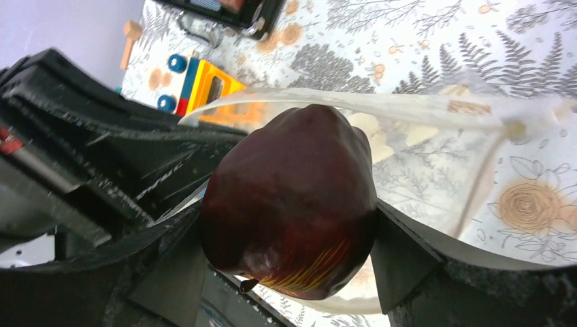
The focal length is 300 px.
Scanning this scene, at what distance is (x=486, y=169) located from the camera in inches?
10.60

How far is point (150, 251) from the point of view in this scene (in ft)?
0.27

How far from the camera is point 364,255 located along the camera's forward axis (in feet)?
0.39

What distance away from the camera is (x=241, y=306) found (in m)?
0.41

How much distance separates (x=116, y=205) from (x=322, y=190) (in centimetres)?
12.1

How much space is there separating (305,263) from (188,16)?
1.772 ft

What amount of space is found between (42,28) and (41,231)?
62.3cm

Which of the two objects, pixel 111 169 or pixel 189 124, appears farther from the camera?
pixel 189 124

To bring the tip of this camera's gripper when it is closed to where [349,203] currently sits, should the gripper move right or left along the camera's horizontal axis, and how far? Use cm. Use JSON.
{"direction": "right", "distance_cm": 2.3}

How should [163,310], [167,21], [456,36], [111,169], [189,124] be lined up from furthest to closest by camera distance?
[167,21]
[456,36]
[189,124]
[111,169]
[163,310]

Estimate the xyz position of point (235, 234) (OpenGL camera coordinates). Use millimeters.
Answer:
(-21, -26, -111)

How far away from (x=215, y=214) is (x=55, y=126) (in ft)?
0.30

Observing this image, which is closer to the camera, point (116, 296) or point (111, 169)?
point (116, 296)

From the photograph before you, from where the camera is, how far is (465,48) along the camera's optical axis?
0.29 m

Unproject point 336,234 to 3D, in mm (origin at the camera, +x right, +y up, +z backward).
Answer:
(16, -25, -108)

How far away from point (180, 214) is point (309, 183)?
0.05 metres

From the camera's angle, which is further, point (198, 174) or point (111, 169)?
point (198, 174)

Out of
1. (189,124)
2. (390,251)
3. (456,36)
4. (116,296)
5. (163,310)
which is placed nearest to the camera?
(116,296)

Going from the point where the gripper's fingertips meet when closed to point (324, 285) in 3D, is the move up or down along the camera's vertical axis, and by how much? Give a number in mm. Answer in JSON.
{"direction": "down", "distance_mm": 27}

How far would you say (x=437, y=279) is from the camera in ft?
0.24

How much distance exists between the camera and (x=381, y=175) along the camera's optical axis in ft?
1.06

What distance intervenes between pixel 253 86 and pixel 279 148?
1.105 ft

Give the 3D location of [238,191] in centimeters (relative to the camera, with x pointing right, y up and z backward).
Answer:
(-2.0, -1.0, -11.3)

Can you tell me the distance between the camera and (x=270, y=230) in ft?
0.35

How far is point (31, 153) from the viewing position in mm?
126

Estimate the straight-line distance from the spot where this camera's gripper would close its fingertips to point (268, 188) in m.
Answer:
0.04

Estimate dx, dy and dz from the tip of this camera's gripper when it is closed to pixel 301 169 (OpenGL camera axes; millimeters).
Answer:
(5, 17, 36)
